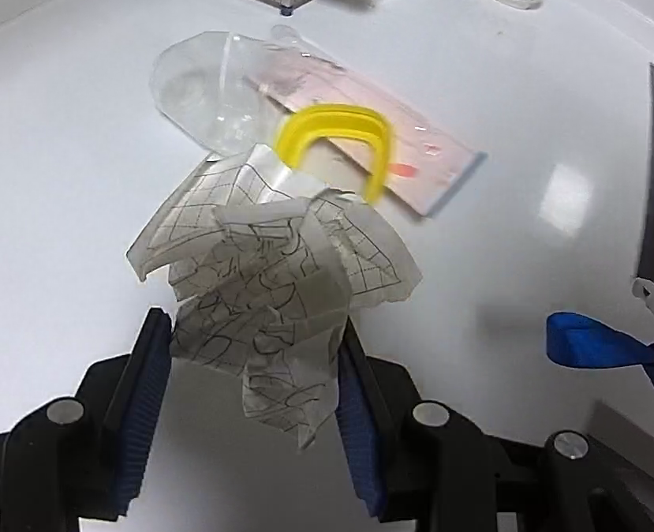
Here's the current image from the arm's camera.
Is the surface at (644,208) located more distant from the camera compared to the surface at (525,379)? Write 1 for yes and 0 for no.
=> 1
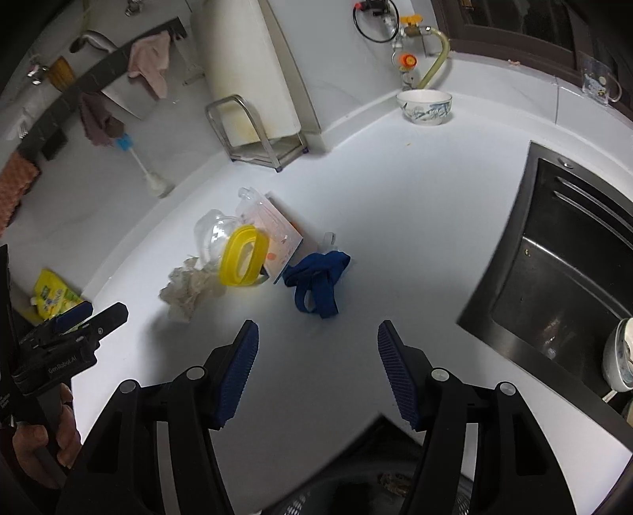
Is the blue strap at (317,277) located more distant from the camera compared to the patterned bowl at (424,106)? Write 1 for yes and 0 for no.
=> 0
